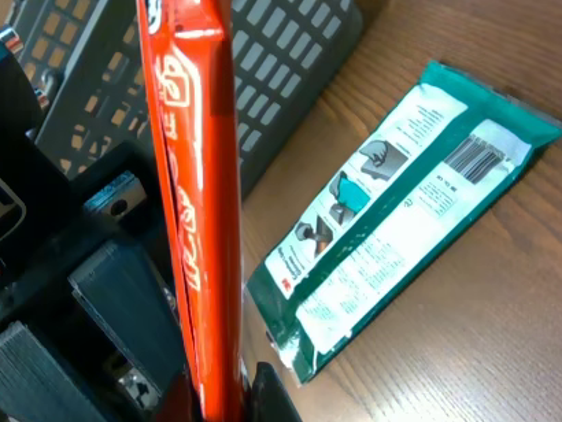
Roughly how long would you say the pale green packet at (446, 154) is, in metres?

0.298m

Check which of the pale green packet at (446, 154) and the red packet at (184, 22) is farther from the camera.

the pale green packet

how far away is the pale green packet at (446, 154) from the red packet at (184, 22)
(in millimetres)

374mm

